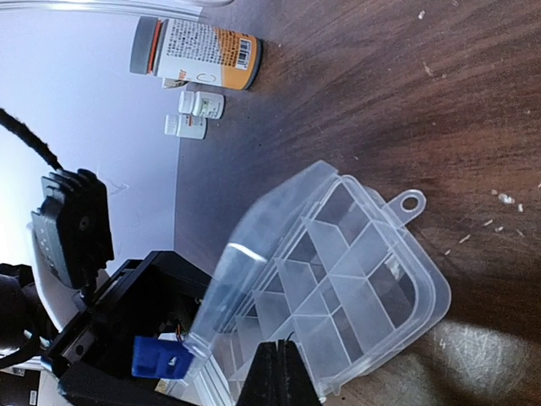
Prompt: Is the point at <445, 69> less than 4.5 inches from the camera?
A. No
B. Yes
Response: B

Prompt: Tell me how far into the scene the point at <371, 57> sits, measured from the camera.
A. 2.8 inches
B. 4.4 inches
Response: B

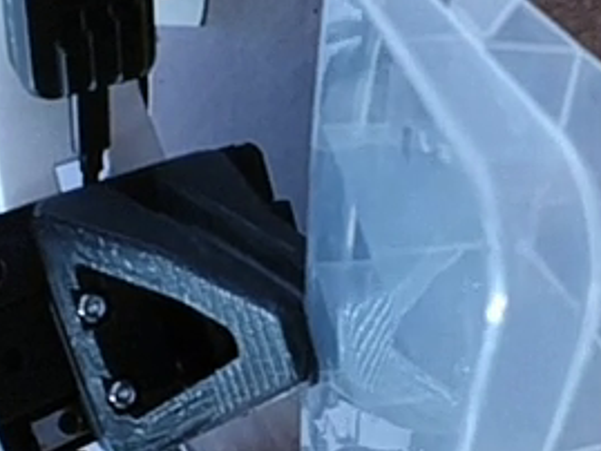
Prompt: Is the point at <128, 349> less than 4 inches from the camera?
A. No
B. Yes
Response: A

Prompt: Tell me how far into the scene the point at <501, 425> sits, measured from the camera.
A. 0.7 inches
B. 1.4 inches
C. 4.9 inches
D. 2.6 inches
Response: D

